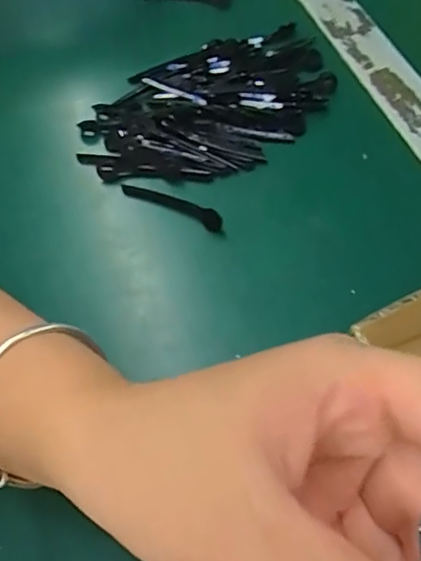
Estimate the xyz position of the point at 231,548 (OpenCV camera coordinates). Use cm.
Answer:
(0.5, 6.3, 12.3)

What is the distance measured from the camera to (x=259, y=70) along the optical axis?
38.1 cm

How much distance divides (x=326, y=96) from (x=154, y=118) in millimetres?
118

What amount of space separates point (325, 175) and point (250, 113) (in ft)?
0.227

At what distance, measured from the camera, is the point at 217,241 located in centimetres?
32.7

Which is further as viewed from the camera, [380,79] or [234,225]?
[380,79]

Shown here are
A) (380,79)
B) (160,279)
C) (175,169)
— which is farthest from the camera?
(380,79)

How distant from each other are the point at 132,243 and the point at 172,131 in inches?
3.24

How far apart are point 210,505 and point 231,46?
13.70 inches

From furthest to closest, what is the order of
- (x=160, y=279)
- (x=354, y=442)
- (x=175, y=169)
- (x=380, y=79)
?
1. (x=380, y=79)
2. (x=175, y=169)
3. (x=160, y=279)
4. (x=354, y=442)

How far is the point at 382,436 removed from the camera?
0.138m

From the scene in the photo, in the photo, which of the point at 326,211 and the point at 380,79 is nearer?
the point at 326,211

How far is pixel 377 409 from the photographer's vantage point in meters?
0.133

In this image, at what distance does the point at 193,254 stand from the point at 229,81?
135 mm

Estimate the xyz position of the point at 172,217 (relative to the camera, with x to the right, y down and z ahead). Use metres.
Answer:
(-0.023, -0.039, 0.333)

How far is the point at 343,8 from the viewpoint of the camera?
1.411 ft

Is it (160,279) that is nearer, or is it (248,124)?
(160,279)

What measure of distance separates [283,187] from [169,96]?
109 millimetres

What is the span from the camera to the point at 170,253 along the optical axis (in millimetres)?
322

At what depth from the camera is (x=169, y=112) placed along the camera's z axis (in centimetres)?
36.3

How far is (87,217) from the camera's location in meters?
0.342

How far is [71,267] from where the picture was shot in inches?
12.72

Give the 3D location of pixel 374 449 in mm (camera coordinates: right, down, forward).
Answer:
(44, 45, 140)
